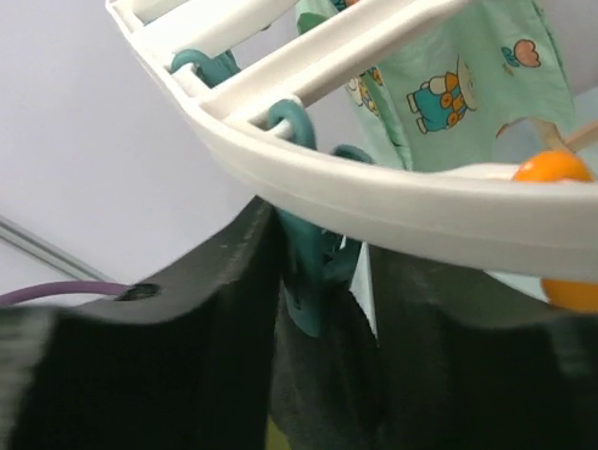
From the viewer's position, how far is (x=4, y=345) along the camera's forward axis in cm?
3.8

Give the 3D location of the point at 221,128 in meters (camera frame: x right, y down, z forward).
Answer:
(-0.019, -0.023, 0.110)

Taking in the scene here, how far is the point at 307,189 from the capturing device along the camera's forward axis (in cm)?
10.4

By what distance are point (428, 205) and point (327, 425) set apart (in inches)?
2.78

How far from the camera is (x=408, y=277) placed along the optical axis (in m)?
0.09

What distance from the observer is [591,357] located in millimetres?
36

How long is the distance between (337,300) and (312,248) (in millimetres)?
16

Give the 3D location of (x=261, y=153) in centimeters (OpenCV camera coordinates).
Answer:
(-0.9, -1.6, 10.4)

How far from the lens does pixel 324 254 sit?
125mm

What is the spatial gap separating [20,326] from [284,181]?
72 millimetres

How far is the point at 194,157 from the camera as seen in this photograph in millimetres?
736

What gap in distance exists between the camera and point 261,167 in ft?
0.35

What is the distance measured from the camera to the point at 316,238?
0.12 m

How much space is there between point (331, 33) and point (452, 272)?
69 mm

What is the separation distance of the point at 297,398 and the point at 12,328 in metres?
0.11

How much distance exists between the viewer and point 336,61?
0.390ft

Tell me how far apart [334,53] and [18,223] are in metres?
0.82

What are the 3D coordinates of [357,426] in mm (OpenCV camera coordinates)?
(14, 49, 121)
